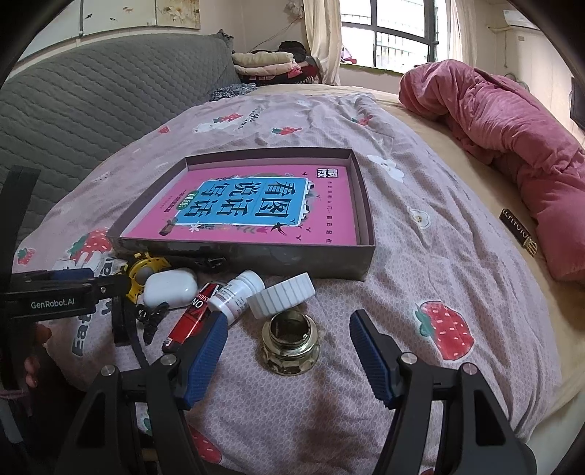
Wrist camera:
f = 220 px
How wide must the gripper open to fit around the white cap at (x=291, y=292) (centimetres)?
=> 1.8 centimetres
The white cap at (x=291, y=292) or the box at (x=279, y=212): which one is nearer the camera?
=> The white cap
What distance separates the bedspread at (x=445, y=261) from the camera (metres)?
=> 0.199 metres
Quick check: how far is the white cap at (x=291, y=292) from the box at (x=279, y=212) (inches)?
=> 5.2 inches
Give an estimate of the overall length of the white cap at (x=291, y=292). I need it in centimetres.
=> 4.7 centimetres
